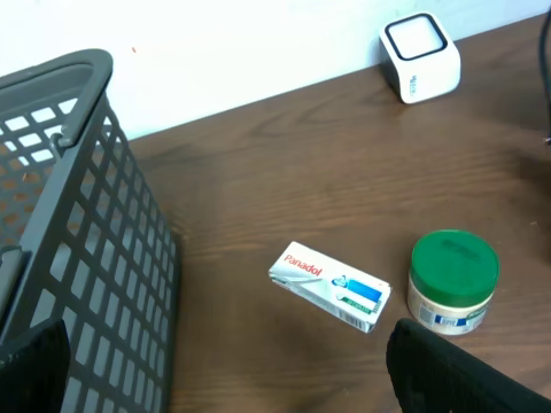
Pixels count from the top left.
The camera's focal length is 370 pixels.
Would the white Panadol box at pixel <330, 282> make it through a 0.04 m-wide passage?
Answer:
Nope
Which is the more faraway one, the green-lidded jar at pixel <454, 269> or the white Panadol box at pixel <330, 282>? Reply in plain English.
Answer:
Of the green-lidded jar at pixel <454, 269> and the white Panadol box at pixel <330, 282>, the more remote from the camera is the white Panadol box.
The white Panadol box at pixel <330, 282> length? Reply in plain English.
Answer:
The object referred to as the white Panadol box at pixel <330, 282> is roughly 0.119 m long.
